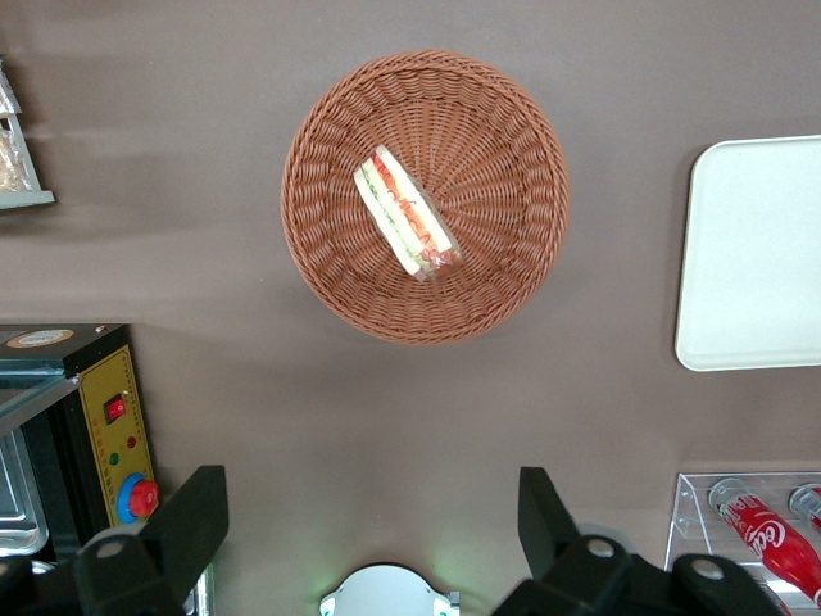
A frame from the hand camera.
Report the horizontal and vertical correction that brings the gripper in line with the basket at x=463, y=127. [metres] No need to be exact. Right 0.07 m / up 0.19 m.
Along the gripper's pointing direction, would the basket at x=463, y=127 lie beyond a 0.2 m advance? Yes.
